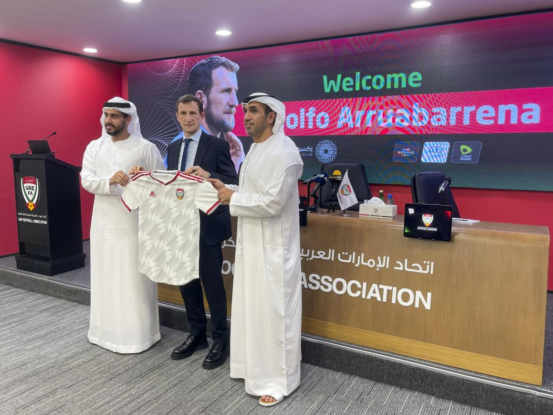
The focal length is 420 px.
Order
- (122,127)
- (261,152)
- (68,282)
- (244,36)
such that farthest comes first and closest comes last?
(244,36) > (68,282) > (122,127) > (261,152)

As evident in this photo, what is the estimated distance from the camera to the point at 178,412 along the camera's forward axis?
2407mm

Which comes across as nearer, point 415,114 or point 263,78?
point 415,114

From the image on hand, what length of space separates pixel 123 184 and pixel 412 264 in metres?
2.04

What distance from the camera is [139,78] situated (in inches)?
277

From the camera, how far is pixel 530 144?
448 centimetres

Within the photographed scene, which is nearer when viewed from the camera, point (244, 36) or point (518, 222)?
point (518, 222)

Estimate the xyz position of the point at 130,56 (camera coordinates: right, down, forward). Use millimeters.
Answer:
(-2331, -2399, 6703)

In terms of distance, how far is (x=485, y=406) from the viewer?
2.46 meters

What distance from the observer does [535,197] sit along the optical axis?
4.54 m

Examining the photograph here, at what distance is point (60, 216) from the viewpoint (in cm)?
486

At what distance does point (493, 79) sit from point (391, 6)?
141 cm

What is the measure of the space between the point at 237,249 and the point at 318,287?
0.79 m

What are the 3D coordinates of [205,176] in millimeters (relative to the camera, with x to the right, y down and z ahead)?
(-458, -198, 2736)

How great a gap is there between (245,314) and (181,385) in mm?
654

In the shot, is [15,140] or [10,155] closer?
[10,155]

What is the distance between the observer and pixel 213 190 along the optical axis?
8.65 feet

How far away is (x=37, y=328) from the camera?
364cm

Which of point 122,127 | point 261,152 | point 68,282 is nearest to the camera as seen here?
point 261,152

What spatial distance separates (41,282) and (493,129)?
522 cm

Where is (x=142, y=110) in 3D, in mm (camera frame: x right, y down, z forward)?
(-2245, -1621, 7055)

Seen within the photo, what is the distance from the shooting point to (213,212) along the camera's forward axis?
9.17ft

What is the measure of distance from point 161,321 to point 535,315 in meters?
2.86
